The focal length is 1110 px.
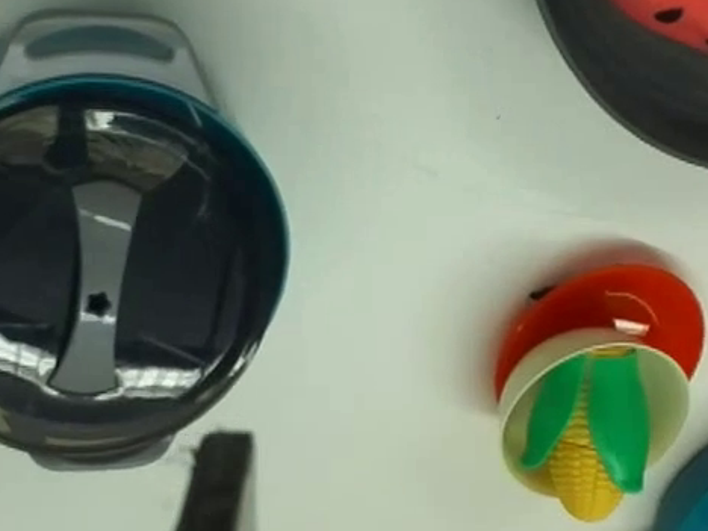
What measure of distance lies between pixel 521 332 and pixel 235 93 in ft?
0.540

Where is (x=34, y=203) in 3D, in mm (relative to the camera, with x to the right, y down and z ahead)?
(-90, -17, 313)

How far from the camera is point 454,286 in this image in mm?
472

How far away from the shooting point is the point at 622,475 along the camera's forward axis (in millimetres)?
465

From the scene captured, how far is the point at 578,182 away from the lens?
1.522 ft

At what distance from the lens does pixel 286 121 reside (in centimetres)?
41.9

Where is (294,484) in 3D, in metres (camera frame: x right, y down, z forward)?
(-0.027, 0.100, 0.499)

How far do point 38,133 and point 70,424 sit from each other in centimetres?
9.5

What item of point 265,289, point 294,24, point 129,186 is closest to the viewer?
point 129,186

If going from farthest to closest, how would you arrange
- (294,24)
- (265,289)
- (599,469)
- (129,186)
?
(599,469) > (294,24) > (265,289) > (129,186)

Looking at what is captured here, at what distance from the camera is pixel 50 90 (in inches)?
11.92

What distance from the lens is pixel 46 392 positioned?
336mm

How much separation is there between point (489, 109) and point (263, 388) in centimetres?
14.8

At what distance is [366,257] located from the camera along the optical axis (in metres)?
0.454

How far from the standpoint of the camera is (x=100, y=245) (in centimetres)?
31.8

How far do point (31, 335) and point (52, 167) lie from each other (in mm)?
53

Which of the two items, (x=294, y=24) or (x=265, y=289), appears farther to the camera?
(x=294, y=24)

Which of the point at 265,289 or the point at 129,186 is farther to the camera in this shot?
the point at 265,289

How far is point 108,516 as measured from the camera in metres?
0.481

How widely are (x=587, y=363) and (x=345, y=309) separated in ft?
0.335

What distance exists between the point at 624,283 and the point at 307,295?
13.8 cm

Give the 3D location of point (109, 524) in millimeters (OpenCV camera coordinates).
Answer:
(-108, 115, 483)
